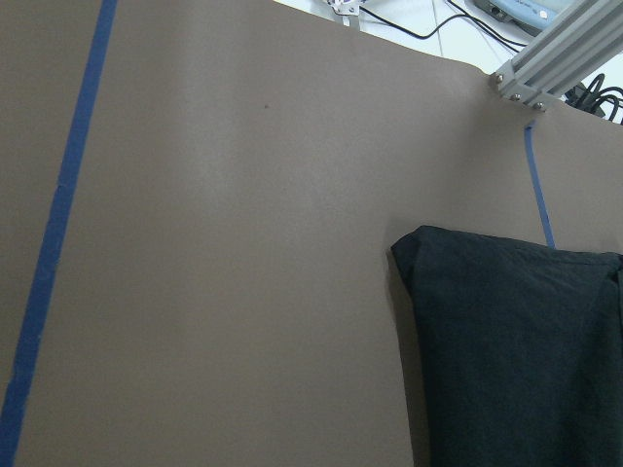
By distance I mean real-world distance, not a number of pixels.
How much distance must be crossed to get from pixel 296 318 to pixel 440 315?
0.349 feet

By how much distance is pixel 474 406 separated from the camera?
0.981 ft

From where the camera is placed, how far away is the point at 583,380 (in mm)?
349

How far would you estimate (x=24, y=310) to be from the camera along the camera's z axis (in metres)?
0.233

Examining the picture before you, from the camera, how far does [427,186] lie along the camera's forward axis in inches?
15.06

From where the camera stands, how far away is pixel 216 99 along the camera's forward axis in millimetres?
330

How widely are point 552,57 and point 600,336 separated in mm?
255

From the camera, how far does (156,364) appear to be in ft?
0.815

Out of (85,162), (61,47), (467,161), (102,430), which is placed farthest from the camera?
(467,161)

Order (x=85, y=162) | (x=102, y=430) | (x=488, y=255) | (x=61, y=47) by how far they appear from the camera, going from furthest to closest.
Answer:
(x=488, y=255), (x=61, y=47), (x=85, y=162), (x=102, y=430)

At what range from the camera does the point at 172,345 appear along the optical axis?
0.255 meters

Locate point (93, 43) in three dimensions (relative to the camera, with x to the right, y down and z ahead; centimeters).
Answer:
(-14.9, -13.2, 30.8)

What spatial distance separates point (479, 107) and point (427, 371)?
277mm

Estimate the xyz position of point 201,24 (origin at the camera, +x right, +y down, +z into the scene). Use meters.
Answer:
(-0.085, -0.164, 0.351)

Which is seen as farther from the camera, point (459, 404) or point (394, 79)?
point (394, 79)

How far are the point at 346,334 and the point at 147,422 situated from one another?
0.131 metres

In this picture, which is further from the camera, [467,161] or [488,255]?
[467,161]

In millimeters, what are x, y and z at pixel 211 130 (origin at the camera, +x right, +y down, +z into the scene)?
(-71, -74, 319)

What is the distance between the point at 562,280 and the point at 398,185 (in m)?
0.172

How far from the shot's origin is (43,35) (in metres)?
0.295

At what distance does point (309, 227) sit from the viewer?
1.053ft

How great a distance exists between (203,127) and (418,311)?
0.653 feet
